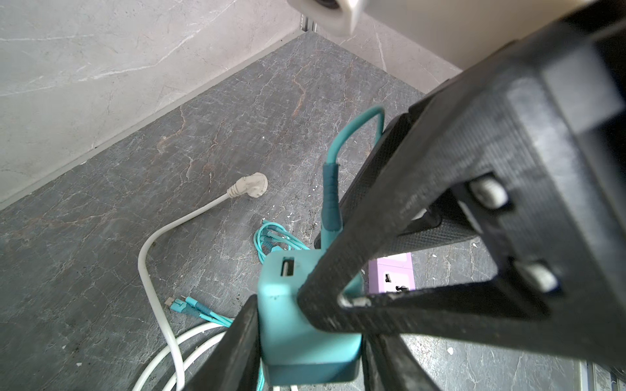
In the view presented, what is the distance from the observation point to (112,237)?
0.921 feet

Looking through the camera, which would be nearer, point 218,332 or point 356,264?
point 356,264

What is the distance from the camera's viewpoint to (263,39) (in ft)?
1.796

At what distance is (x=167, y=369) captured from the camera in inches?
8.98

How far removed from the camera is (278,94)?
0.464 m

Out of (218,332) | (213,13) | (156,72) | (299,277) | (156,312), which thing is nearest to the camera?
(299,277)

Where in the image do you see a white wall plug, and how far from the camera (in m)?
(250, 184), 0.306 m

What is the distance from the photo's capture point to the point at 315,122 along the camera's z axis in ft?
1.442

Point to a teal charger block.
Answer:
[297,325]

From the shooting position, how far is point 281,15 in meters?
0.558

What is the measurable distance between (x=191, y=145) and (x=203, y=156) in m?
0.031

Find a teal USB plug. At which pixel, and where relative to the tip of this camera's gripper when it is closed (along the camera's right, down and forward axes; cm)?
(330,199), offset (0.7, -4.6, -0.9)

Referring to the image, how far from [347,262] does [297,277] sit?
2.6 centimetres

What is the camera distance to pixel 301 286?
79mm

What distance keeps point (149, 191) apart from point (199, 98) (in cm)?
19.7

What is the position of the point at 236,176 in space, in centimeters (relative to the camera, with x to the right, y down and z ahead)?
(-12.4, -1.3, 35.2)

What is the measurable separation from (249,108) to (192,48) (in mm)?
142

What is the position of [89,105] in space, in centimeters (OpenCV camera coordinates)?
(-33.3, -11.0, 32.4)

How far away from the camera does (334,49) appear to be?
0.589 metres

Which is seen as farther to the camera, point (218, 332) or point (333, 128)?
point (333, 128)
